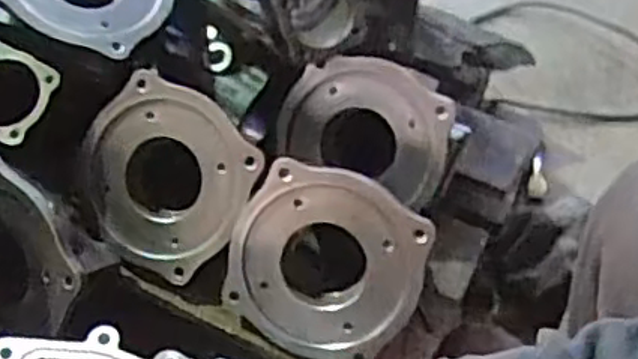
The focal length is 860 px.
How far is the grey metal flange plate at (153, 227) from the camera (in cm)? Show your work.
Edges: (207, 96), (122, 258)
Real size ≈ 16.3 cm
Size in the image = √((207 − 122)² + (258 − 96)²) = 183 px
Depth = focal length × real size / size in the image = 860 × 16.3 / 183 = 76.6 cm
